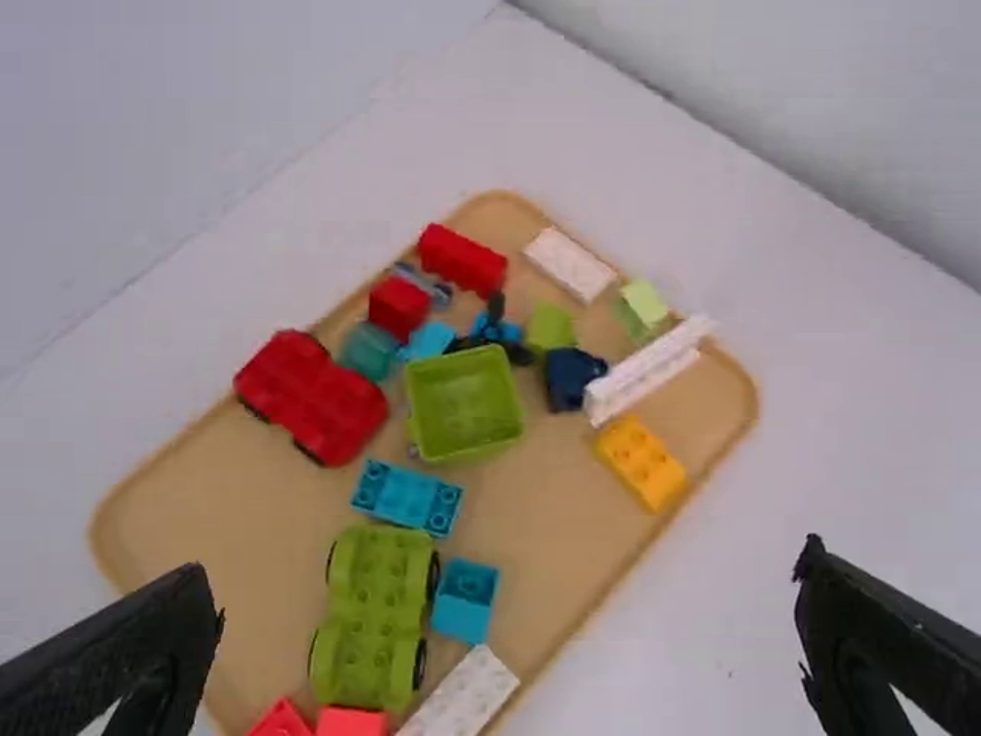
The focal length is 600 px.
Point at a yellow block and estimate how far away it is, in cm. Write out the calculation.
Position in the image: (643, 465)
Edges: (609, 425), (674, 497)
Size in the image = √((674 − 609)² + (497 − 425)²) = 97 px
True size ≈ 6.0 cm
Distance from the camera = focal length × true size / size in the image = 600 × 6.0 / 97 = 37.1 cm
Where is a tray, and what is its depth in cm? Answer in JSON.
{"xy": [537, 537], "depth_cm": 37.3}
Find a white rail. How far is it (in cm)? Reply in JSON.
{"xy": [652, 370], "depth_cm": 37.9}
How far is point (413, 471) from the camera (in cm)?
38.8
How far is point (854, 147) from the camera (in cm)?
46.8
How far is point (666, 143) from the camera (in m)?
0.507
